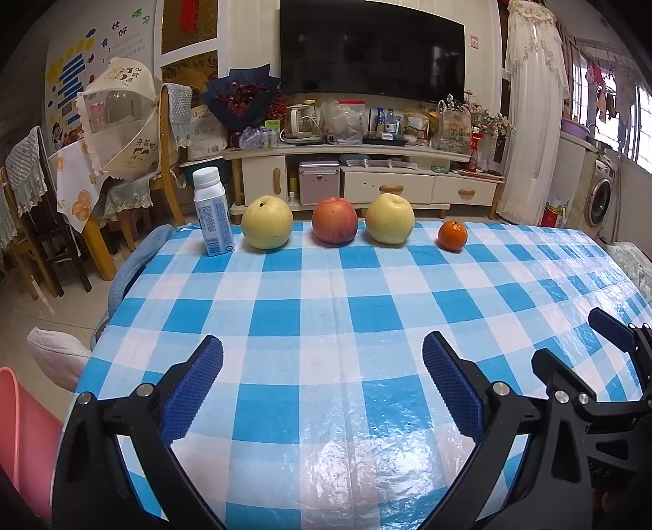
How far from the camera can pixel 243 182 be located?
129.7 cm

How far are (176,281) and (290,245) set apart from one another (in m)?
0.190

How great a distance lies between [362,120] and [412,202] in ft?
1.887

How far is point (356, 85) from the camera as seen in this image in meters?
1.237

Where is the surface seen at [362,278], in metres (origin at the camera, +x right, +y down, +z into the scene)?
(0.054, 0.016, 0.330)

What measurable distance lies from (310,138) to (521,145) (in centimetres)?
145.3

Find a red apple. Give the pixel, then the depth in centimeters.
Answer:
(334, 220), 36.6 centimeters

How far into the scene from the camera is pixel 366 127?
4.192 feet

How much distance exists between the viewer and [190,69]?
107.3cm

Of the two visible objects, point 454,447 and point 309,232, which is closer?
point 454,447

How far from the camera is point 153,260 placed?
14.62 inches

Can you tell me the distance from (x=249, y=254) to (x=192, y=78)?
1.586m

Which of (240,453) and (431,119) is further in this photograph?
(431,119)

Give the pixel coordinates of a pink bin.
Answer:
[18,432]

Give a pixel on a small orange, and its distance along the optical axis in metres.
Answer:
[452,235], 0.367 metres

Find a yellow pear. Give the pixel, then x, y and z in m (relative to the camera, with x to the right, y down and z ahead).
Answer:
(267, 222), at (-0.079, -0.063, 0.355)

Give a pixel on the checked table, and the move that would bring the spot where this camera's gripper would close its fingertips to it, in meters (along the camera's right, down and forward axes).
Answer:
(326, 310), offset (0.005, 0.016, 0.154)

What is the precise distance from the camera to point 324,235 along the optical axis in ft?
1.255

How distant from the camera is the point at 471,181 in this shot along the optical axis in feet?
4.462

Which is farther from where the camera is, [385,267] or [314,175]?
[314,175]

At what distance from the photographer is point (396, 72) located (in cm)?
117.2

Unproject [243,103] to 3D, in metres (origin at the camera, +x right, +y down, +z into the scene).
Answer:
(-0.418, -0.864, 1.079)
